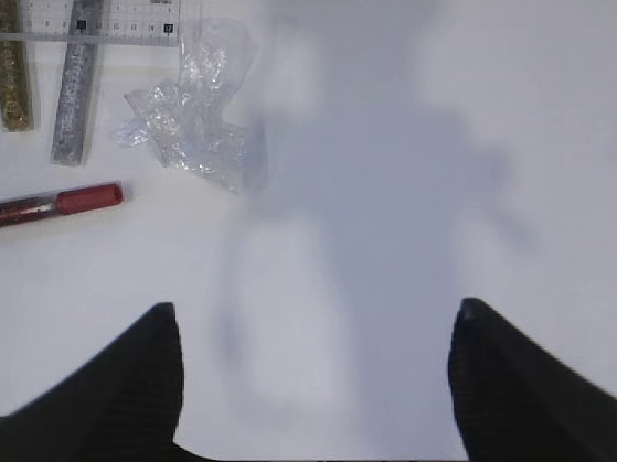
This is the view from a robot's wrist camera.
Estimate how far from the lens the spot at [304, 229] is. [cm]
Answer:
32.0 cm
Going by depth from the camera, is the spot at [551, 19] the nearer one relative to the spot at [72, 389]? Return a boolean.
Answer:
false
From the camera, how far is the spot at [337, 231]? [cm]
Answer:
31.9 cm
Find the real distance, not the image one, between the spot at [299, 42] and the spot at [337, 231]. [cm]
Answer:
11.5 cm
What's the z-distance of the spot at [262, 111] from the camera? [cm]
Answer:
32.1 cm
